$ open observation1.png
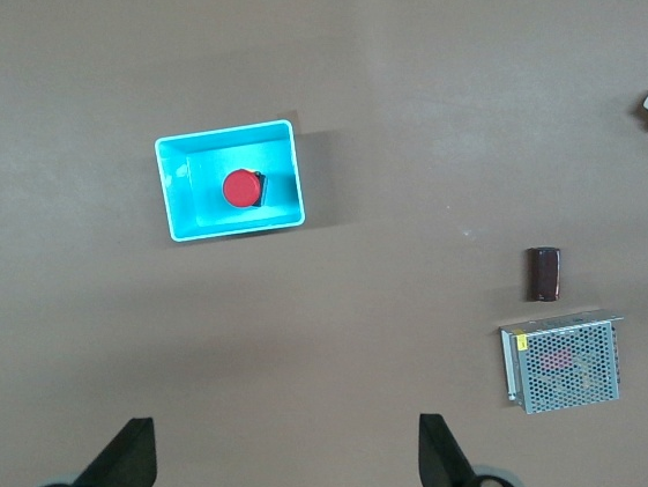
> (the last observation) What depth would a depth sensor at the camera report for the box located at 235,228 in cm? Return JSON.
{"result_cm": 50.6}
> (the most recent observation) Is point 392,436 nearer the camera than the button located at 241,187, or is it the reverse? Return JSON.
{"result": "button located at 241,187"}
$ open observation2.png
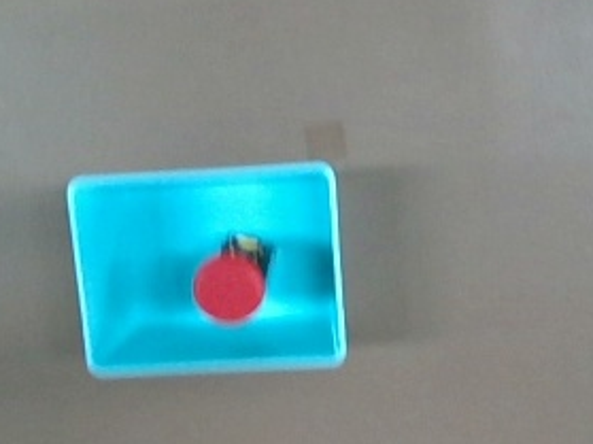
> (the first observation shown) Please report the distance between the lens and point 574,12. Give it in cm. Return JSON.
{"result_cm": 51.1}
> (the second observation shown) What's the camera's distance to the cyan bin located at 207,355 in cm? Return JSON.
{"result_cm": 46.9}
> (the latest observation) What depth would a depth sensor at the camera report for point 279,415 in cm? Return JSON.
{"result_cm": 52.8}
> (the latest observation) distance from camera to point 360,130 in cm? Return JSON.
{"result_cm": 50.2}
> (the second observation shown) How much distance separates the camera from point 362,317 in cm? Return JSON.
{"result_cm": 51.6}
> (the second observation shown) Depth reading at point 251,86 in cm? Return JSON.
{"result_cm": 50.4}
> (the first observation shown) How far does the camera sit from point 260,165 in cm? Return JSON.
{"result_cm": 53.5}
